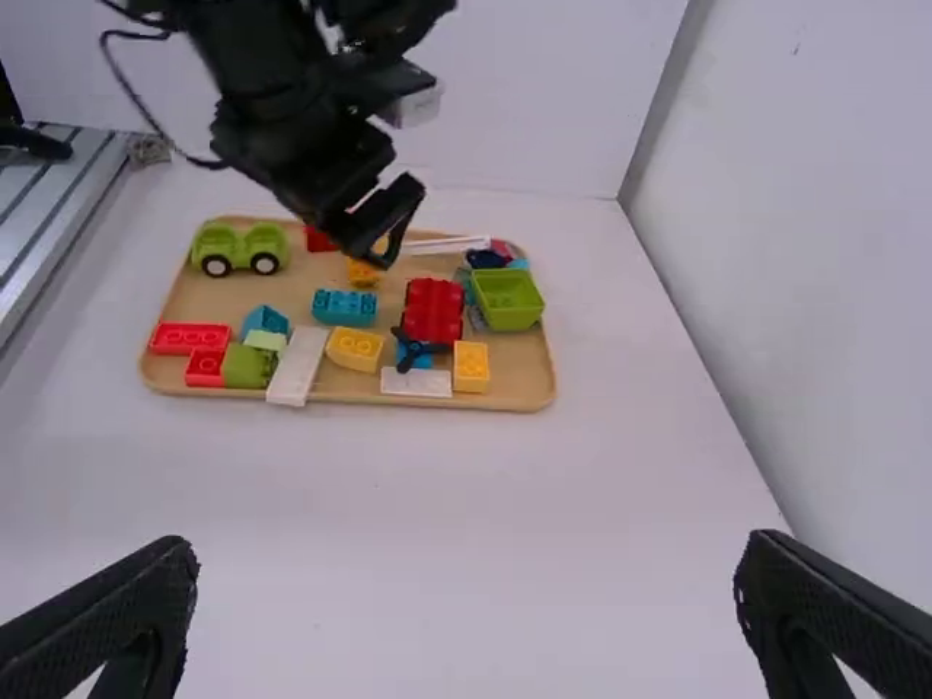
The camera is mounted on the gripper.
(1) How far in front of the tool tip does the block at (354, 350) sit along the gripper's pointing direction, ignoring sideways offset? I need it in centimeters. Round it. Number only.
Solution: 41
(2) which way to nudge the arm for the block at (354, 350), left or right
Solution: left
